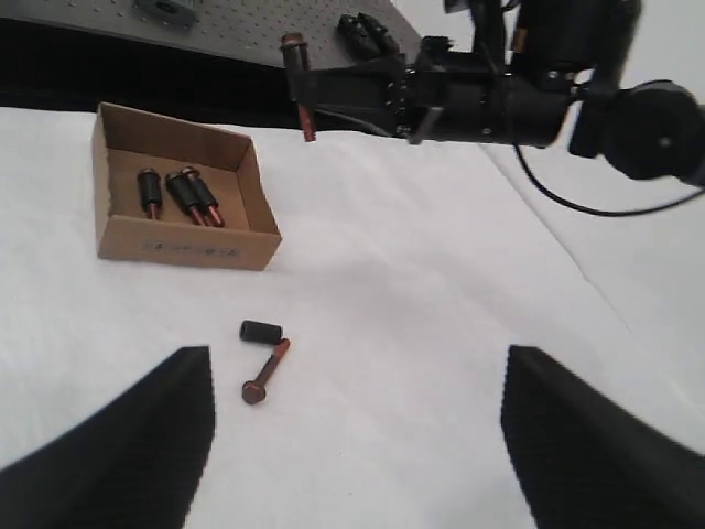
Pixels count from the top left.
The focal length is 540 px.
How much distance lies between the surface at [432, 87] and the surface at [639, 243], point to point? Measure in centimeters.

57.2 cm.

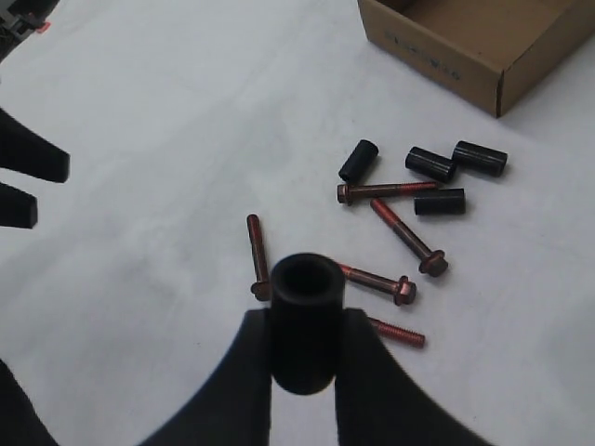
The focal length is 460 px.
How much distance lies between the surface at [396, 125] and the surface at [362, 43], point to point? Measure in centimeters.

10.6 cm.

